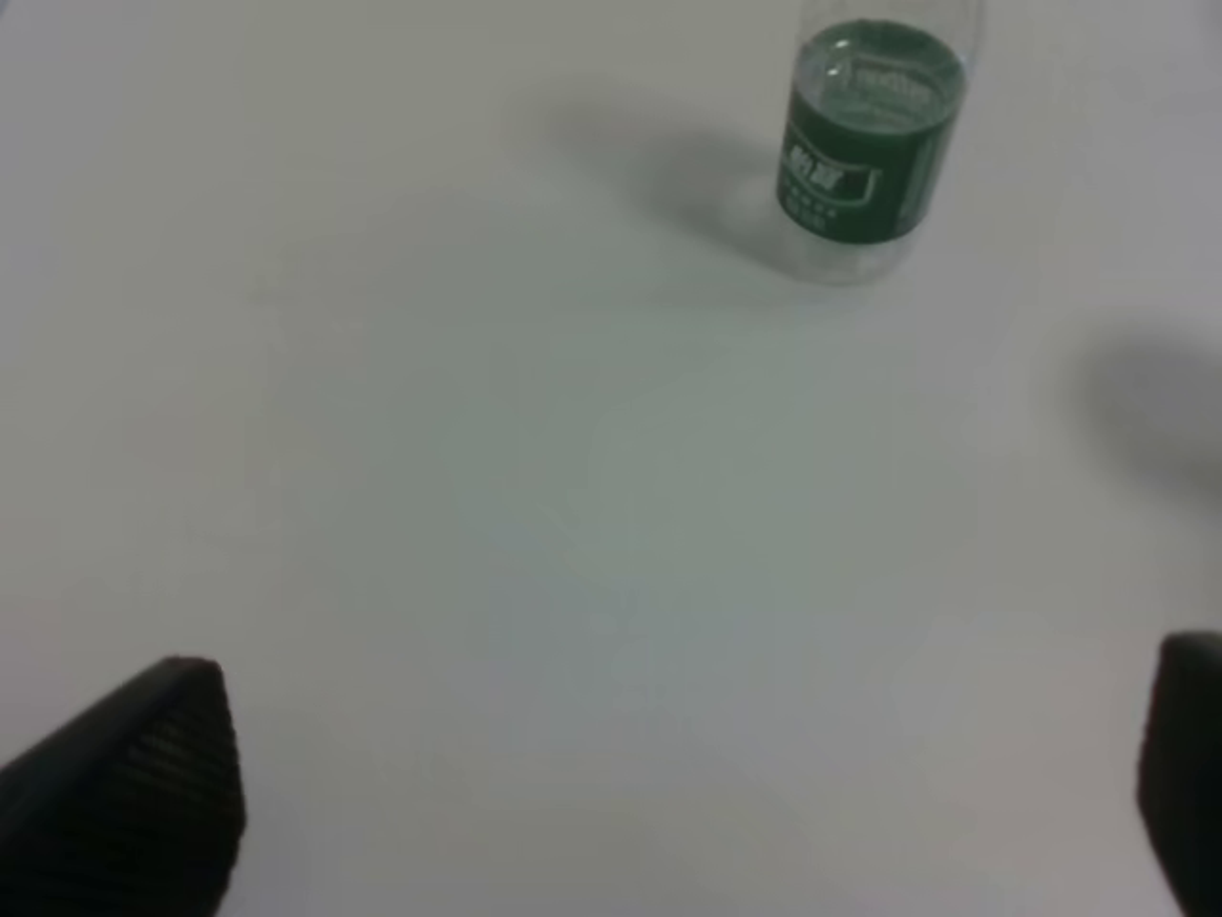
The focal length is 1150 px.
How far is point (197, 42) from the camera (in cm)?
52.1
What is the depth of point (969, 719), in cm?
33.1
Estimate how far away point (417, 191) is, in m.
0.46
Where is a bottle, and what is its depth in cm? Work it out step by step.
Pixel: (884, 65)
Opposite edges: (787, 123), (946, 148)
Apparent span = √((946 - 787)² + (148 - 123)²) = 161 px
Actual span ≈ 5.3 cm
Distance from the camera = focal length · actual span / apparent span = 1150 · 5.3 / 161 = 37.9 cm
